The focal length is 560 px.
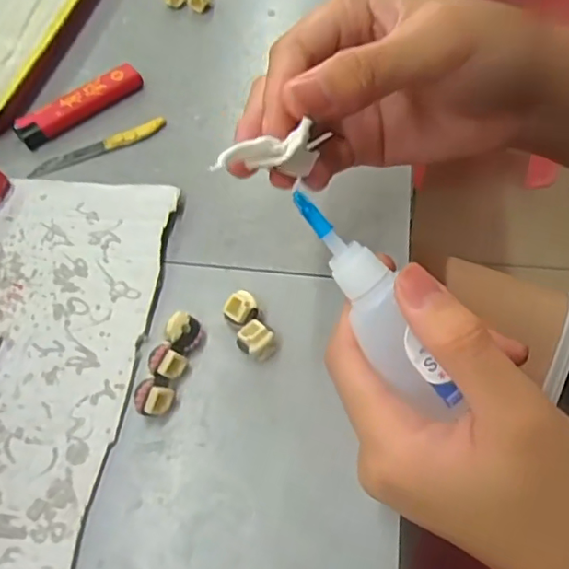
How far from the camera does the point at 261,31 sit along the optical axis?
373 mm

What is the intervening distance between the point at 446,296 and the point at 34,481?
0.18 m

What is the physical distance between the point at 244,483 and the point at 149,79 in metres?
0.25

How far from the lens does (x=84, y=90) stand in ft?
1.08

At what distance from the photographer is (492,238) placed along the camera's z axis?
40.9 centimetres

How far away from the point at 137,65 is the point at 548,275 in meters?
0.32

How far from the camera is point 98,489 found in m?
0.23

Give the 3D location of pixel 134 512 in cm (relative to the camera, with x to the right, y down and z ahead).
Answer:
(-5.9, 9.0, 22.2)

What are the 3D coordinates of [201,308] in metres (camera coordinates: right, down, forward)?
(-0.040, 0.012, 0.267)

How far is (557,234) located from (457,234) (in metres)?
0.07

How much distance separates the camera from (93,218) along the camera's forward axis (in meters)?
0.29

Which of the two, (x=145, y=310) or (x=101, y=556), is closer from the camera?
(x=101, y=556)

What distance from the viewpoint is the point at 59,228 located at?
290 mm

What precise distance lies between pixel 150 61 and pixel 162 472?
0.844ft

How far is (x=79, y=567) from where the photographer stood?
212 millimetres

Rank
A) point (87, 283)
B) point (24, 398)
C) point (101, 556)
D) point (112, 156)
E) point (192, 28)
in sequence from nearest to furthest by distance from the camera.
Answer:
point (101, 556) < point (24, 398) < point (87, 283) < point (112, 156) < point (192, 28)

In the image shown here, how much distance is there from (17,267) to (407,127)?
19.8 cm

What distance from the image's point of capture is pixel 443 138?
0.24 metres

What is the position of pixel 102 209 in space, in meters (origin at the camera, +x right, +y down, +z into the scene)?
(-0.096, -0.039, 0.295)

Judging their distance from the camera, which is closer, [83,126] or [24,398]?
[24,398]

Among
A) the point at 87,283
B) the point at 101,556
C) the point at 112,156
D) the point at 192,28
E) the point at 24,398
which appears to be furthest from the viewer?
the point at 192,28

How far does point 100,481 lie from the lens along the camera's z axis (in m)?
0.23
